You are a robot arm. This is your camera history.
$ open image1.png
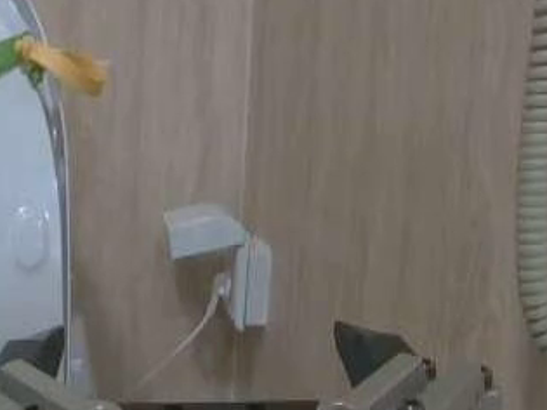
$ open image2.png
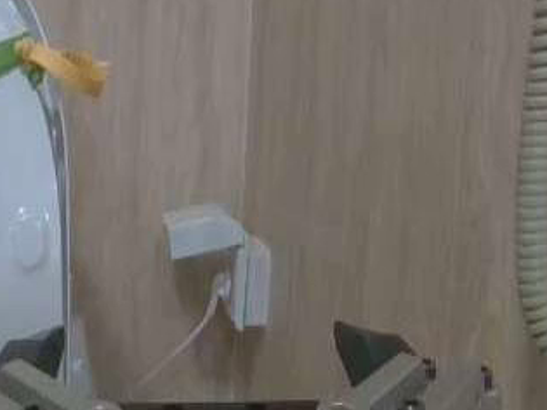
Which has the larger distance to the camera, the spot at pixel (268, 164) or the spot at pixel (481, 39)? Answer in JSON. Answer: {"value": "spot at pixel (268, 164)"}
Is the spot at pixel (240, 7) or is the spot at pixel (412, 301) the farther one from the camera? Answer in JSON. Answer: {"value": "spot at pixel (240, 7)"}
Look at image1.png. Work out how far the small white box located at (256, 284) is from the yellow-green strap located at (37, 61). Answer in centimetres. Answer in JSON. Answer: {"value_cm": 44.4}
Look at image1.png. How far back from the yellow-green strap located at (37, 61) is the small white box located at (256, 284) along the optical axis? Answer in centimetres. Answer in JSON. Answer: {"value_cm": 33.3}
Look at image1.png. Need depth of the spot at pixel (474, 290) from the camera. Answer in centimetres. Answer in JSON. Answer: {"value_cm": 46.0}
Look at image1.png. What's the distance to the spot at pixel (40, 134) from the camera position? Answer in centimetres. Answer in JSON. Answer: {"value_cm": 56.2}
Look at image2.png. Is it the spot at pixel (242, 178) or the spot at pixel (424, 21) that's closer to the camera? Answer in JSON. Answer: {"value": "spot at pixel (424, 21)"}
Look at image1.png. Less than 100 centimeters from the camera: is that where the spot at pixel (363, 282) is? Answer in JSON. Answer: {"value": true}
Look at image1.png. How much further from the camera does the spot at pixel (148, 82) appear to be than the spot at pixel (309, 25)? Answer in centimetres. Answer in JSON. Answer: {"value_cm": 18.0}
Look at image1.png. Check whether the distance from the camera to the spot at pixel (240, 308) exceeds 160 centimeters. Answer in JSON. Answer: {"value": false}
